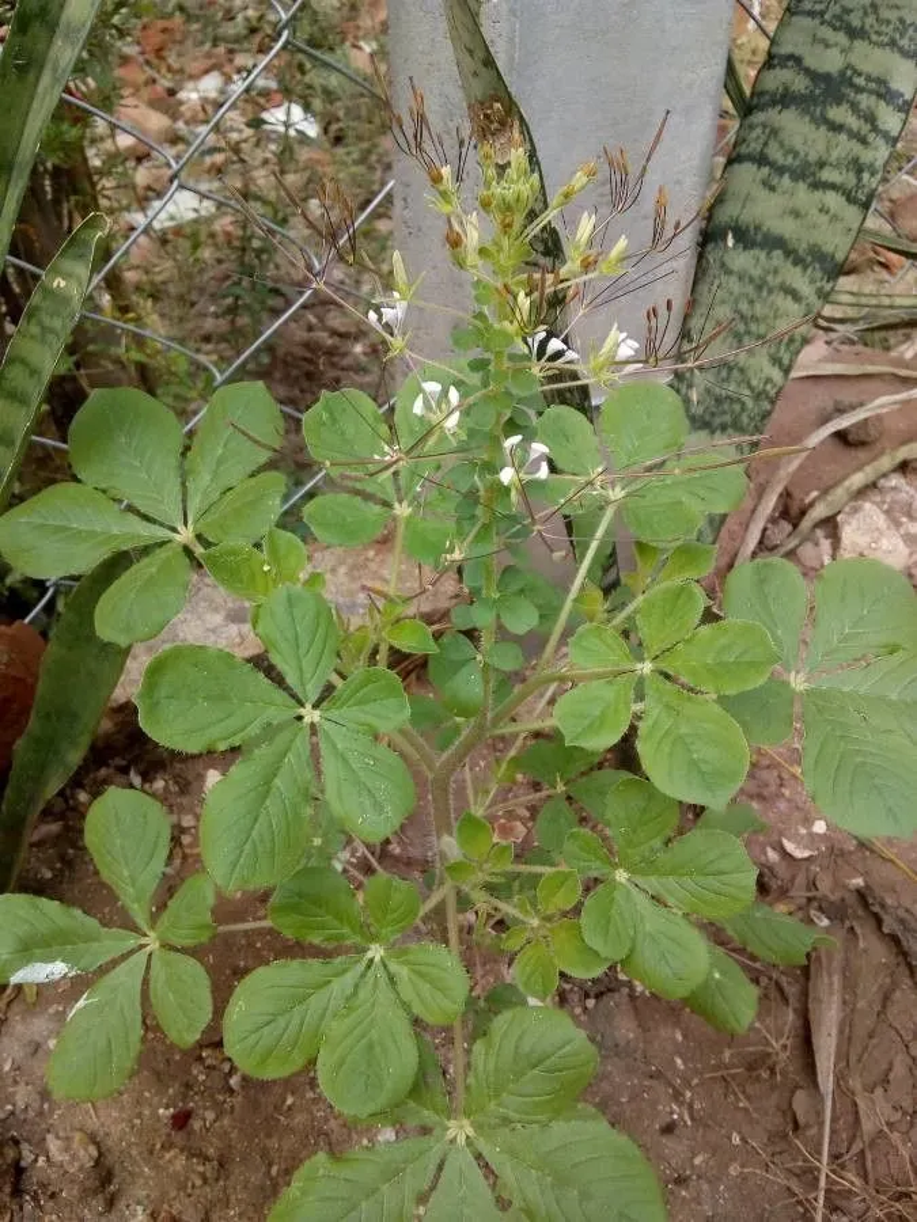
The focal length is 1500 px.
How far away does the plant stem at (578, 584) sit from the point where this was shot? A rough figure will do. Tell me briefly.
Around 0.38 metres.
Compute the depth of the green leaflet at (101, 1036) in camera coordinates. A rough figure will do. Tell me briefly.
Depth: 0.38 metres.
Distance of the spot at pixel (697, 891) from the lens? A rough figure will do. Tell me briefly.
That's 0.37 metres.
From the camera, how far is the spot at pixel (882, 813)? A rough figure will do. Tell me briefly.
The camera is 0.37 metres from the spot at pixel (882, 813).
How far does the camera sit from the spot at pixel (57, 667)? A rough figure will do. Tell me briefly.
I'd say 0.42 metres.
